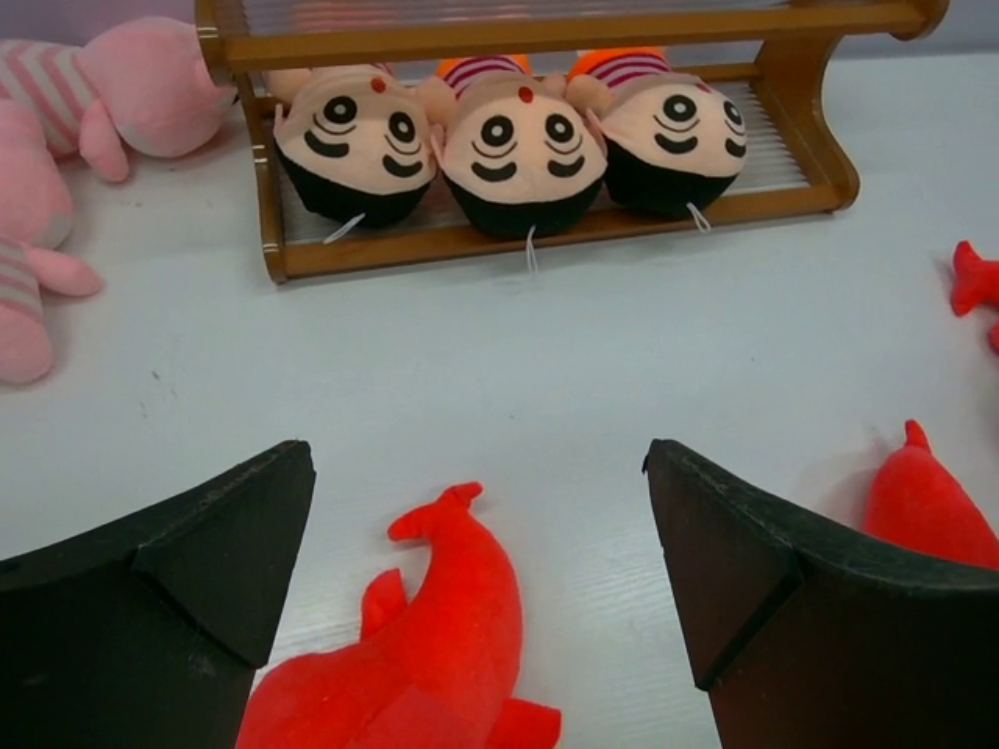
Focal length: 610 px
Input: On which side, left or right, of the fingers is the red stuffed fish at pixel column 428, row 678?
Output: left
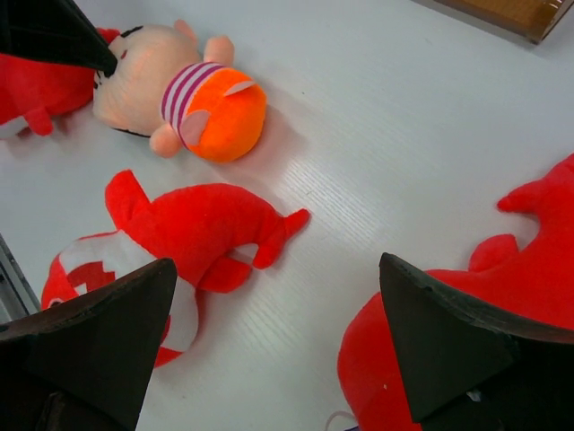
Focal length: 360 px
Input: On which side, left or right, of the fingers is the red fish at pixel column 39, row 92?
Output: left
